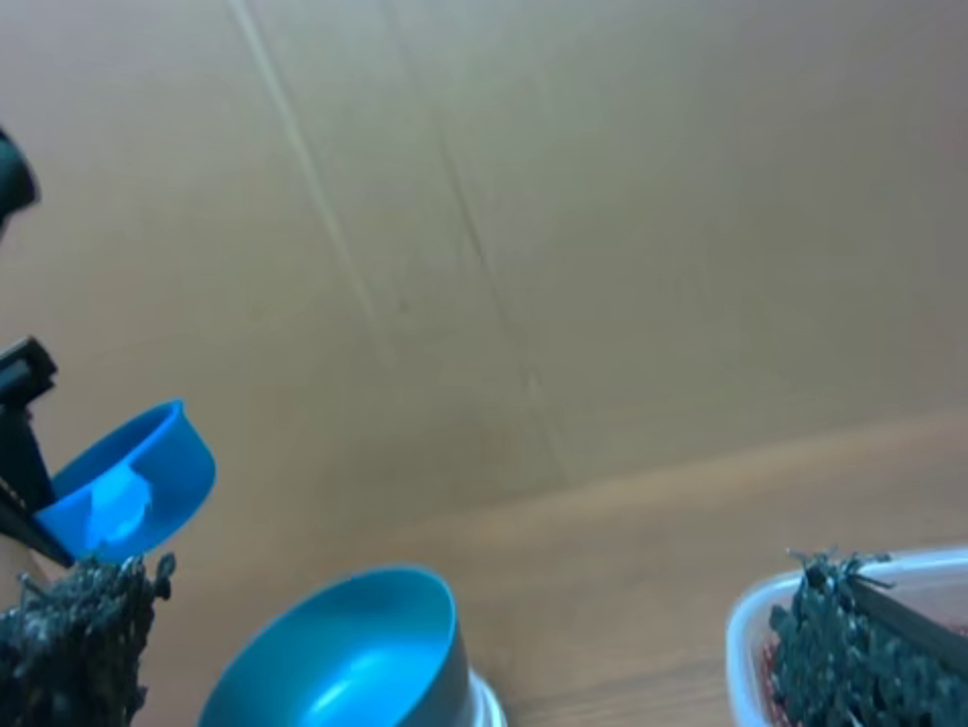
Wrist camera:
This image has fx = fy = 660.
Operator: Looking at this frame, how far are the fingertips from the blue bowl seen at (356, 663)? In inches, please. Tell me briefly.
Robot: From the end effector fingertips to the blue bowl seen at (356, 663) it is 16.4 inches.
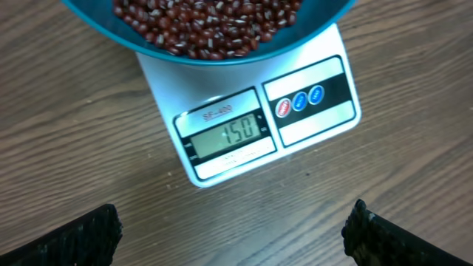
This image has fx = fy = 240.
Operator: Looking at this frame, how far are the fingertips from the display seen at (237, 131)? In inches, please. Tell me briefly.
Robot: From the end effector fingertips to the display seen at (237, 131) it is 4.0 inches.
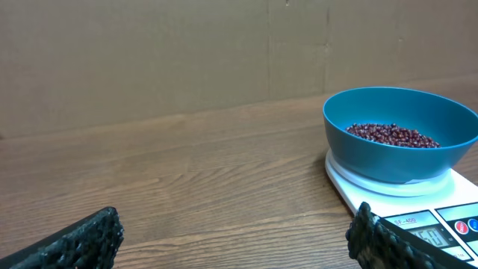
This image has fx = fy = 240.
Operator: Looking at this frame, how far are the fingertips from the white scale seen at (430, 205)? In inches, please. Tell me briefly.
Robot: From the end effector fingertips to the white scale seen at (430, 205) it is 11.1 inches.
